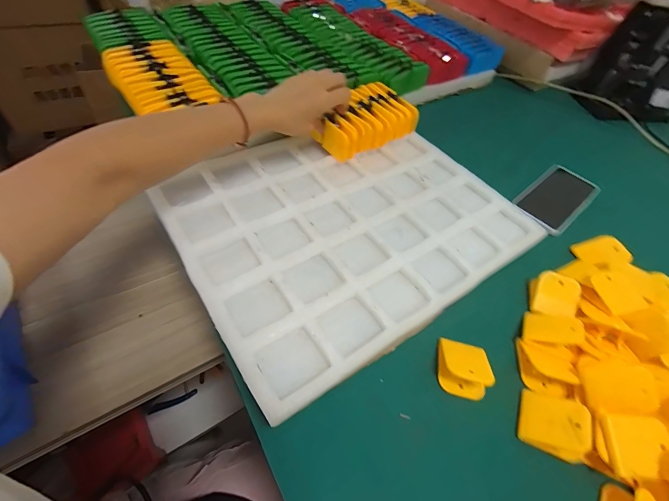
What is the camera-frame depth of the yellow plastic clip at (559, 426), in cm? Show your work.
Edge pixels: (518, 421), (592, 438)
True size parallel to the image plane ~ 7.3 cm
Size in pixels = sqrt((592 - 518)**2 + (438 - 421)**2) = 76 px
Focal length ~ 330 px
Distance from the camera = focal length * true size / size in pixels = 330 * 7.3 / 76 = 31.7 cm
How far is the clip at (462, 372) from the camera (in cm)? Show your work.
Edge pixels: (466, 344), (466, 399)
True size parallel to the image plane ~ 5.7 cm
Size in pixels = 399 - 344 = 55 px
Distance from the camera = focal length * true size / size in pixels = 330 * 5.7 / 55 = 34.2 cm
